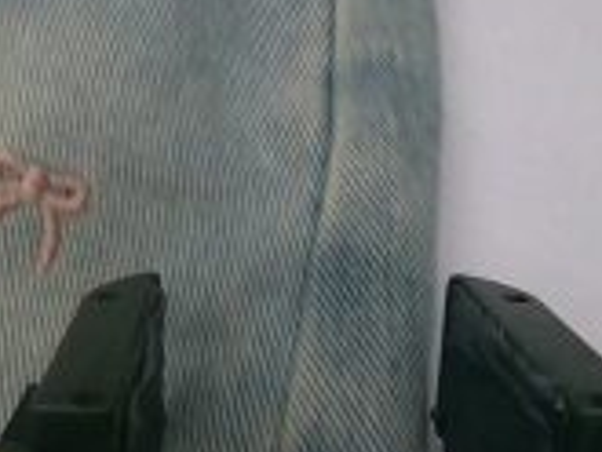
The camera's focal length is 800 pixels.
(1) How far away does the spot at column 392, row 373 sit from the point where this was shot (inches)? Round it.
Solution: Roughly 4 in from the viewpoint.
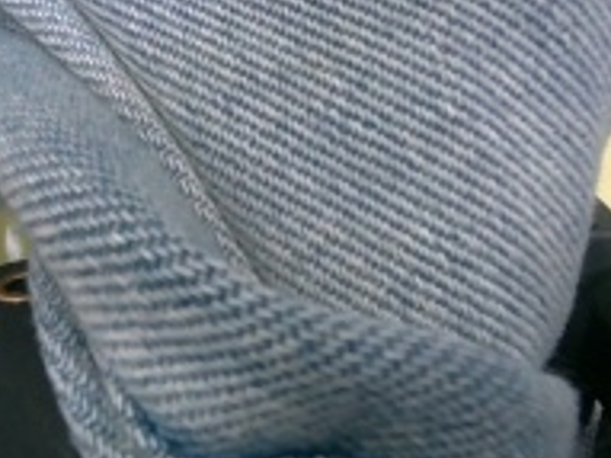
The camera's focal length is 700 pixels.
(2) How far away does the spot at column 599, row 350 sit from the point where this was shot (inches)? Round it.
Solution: Roughly 3 in from the viewpoint.
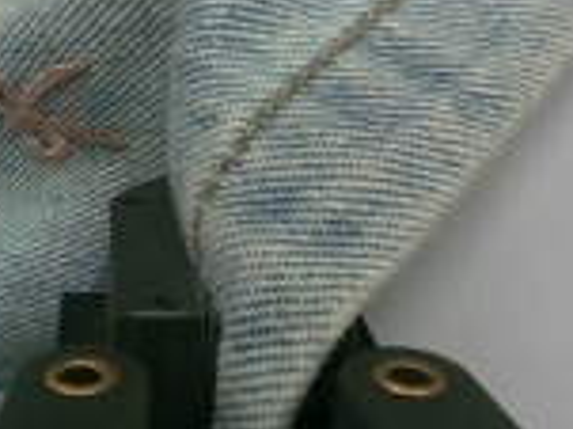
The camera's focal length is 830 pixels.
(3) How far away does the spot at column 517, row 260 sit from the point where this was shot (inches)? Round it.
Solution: Roughly 5 in from the viewpoint.
